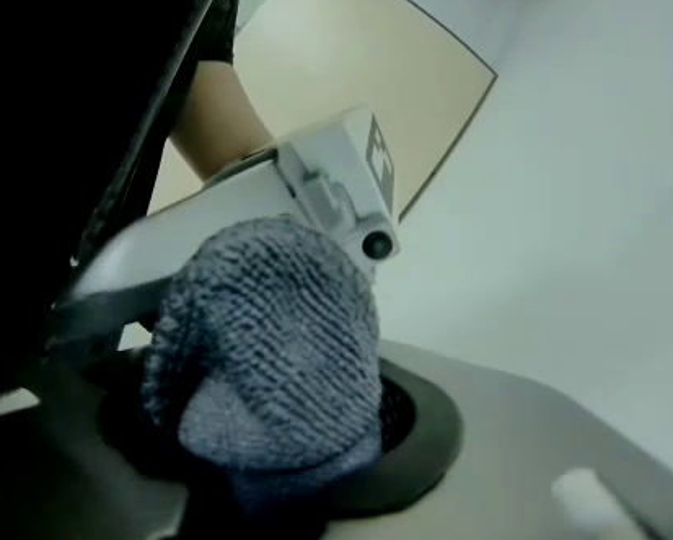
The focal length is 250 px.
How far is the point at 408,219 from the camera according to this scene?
0.897 metres

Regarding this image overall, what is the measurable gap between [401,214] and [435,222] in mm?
207

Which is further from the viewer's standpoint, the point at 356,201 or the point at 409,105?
the point at 409,105

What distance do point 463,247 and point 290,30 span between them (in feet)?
3.051

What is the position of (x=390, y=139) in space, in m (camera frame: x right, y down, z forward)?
(0.214, -0.464, 0.820)

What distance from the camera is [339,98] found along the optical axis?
744mm

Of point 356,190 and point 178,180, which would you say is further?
point 178,180

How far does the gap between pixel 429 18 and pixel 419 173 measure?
63.9 centimetres

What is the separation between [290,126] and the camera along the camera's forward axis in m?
0.766

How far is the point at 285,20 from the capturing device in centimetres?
59.6

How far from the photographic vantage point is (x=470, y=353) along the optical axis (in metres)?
0.439

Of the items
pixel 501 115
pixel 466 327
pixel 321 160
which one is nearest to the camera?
pixel 321 160

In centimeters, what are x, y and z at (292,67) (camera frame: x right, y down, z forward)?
(-13.1, -71.9, 67.8)

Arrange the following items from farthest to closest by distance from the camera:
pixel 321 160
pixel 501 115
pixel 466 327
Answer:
1. pixel 501 115
2. pixel 466 327
3. pixel 321 160

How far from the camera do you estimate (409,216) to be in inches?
35.33

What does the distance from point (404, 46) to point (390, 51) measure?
0.066m

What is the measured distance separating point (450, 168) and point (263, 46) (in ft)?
2.717

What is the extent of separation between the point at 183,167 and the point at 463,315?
1015 mm

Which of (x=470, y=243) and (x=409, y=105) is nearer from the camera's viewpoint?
(x=470, y=243)

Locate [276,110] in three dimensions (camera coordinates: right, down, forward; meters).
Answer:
(-0.202, -0.570, 0.735)

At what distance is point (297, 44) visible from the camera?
2.111 ft

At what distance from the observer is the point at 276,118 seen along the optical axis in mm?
747

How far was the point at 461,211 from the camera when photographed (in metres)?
0.659
